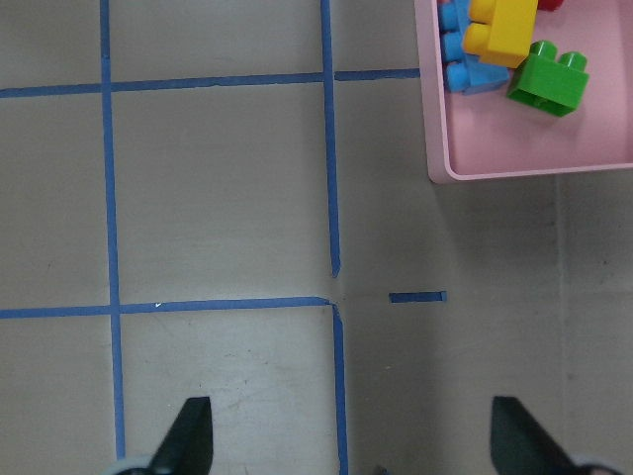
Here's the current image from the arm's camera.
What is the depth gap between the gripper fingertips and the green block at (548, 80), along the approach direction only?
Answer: 31cm
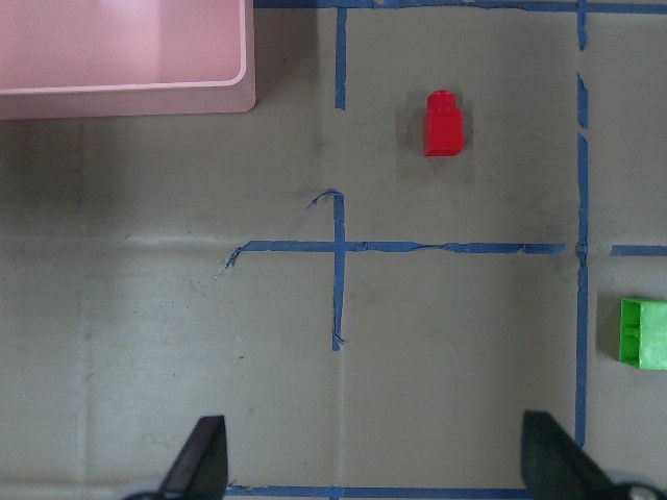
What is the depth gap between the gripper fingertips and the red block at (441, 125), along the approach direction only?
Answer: 30cm
